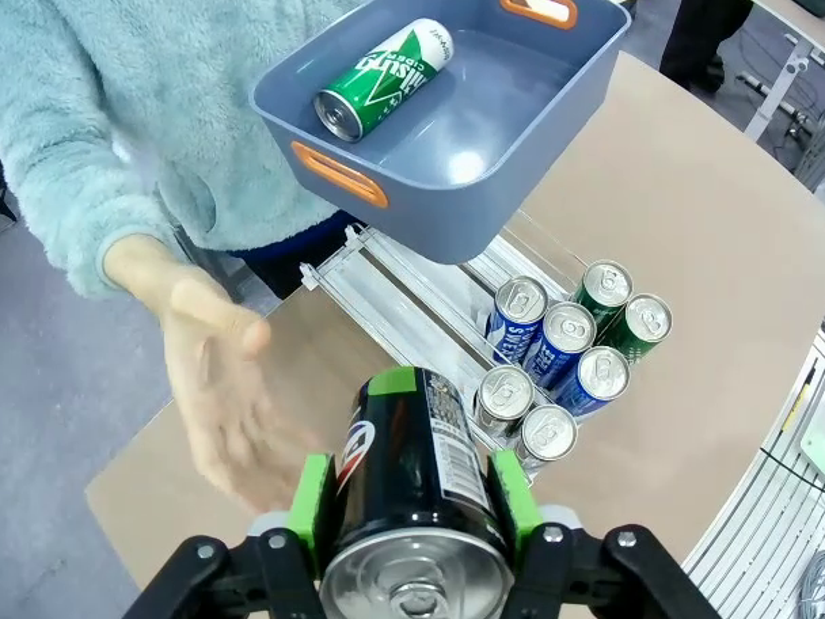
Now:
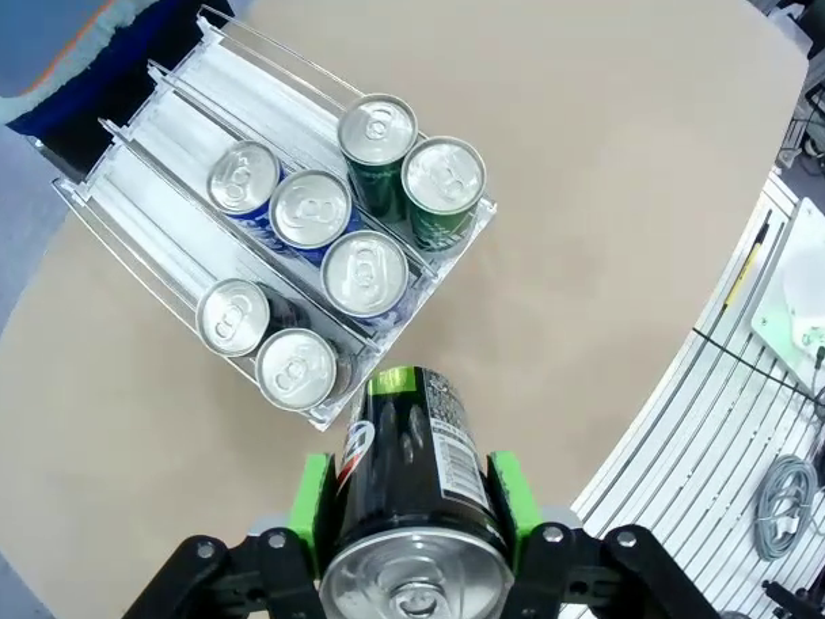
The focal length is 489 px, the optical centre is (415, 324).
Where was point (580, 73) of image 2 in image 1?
[697, 252]
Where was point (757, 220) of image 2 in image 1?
[807, 367]
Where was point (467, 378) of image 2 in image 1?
[620, 463]
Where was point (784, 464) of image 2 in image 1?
[822, 556]
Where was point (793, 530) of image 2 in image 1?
out of view
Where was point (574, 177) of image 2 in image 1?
[693, 328]
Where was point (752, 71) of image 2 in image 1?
[811, 249]
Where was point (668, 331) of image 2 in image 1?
[750, 439]
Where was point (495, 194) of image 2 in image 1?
hidden
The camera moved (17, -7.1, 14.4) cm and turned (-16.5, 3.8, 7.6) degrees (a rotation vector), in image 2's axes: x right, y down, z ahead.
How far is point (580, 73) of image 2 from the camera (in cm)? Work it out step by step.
Same point in image 1: (697, 252)
Lens distortion: too large to triangulate
Estimated depth ≈ 44.2 cm
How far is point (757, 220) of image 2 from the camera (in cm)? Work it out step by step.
Same point in image 1: (807, 367)
Lens distortion: too large to triangulate
Estimated depth ≈ 56.7 cm
